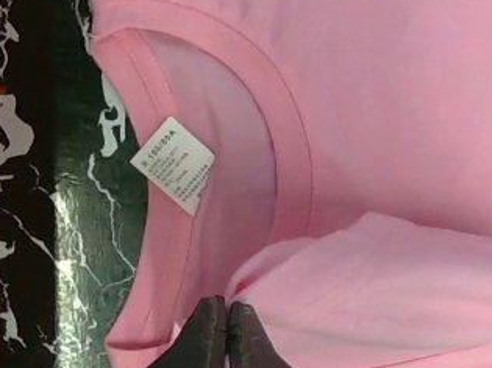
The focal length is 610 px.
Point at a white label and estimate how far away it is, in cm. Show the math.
Location: (175, 159)
Opposite edges: (149, 138), (203, 186)
Size in pixels = sqrt((203 - 149)**2 + (186 - 138)**2) = 72 px
Physical size ~ 3.6 cm
Distance from the camera = focal length * physical size / size in pixels = 610 * 3.6 / 72 = 30.5 cm
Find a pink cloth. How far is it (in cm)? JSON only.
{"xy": [474, 46], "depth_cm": 31.3}
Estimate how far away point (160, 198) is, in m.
0.311
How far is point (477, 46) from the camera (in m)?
0.313
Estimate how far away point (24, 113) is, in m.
0.299
